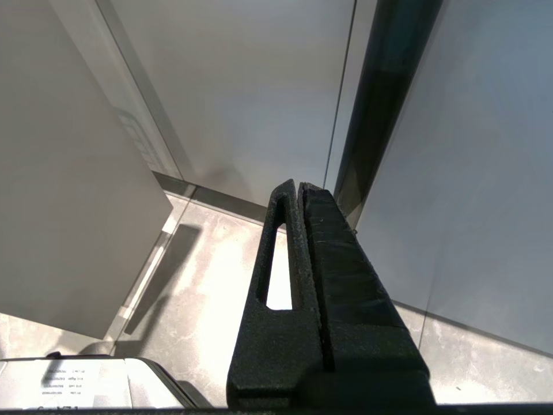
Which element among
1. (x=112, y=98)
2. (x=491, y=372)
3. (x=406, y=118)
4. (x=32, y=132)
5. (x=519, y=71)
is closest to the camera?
(x=519, y=71)

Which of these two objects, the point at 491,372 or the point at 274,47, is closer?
the point at 274,47

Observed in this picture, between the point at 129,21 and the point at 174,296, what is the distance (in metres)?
0.582

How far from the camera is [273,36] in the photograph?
402mm

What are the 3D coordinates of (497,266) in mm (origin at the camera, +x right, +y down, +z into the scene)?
(304, 81, 512)

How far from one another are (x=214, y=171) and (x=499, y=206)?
0.512 meters

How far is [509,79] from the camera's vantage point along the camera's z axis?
265mm

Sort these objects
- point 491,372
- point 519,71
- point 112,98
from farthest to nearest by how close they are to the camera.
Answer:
point 491,372
point 112,98
point 519,71

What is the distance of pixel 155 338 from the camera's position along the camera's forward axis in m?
0.800

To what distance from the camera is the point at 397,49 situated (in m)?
0.345

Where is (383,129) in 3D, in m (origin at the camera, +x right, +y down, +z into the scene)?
(0.108, -0.079, 0.377)

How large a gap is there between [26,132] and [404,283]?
0.640 m

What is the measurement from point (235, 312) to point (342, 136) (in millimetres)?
491

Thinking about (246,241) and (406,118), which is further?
(246,241)

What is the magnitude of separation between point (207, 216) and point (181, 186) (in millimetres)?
114

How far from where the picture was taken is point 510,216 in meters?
0.403

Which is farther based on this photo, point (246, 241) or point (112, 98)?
point (246, 241)

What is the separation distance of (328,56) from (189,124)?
0.301 meters

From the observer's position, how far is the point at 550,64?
0.802 feet

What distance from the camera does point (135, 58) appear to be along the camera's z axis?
520mm

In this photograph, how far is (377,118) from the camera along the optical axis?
417mm

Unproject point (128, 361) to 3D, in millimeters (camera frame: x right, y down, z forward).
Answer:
(-224, 230, 543)

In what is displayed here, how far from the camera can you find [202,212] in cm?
92.6
